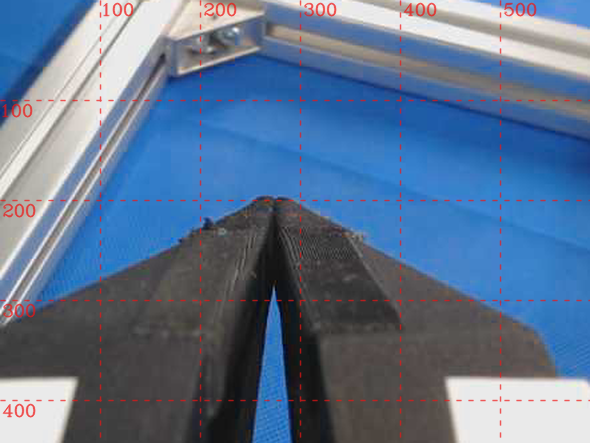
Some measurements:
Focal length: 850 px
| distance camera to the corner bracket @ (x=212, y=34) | 32.1 centimetres. |
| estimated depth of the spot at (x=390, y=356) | 7.5 centimetres. |
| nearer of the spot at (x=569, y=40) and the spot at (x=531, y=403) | The spot at (x=531, y=403). |
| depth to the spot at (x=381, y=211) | 29.5 centimetres. |
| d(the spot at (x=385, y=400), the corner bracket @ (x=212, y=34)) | 26.9 centimetres. |
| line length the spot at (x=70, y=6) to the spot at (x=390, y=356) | 31.1 centimetres. |
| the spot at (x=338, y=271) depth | 10.3 centimetres. |
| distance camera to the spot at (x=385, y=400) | 7.0 centimetres. |
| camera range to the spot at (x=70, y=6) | 35.1 centimetres. |
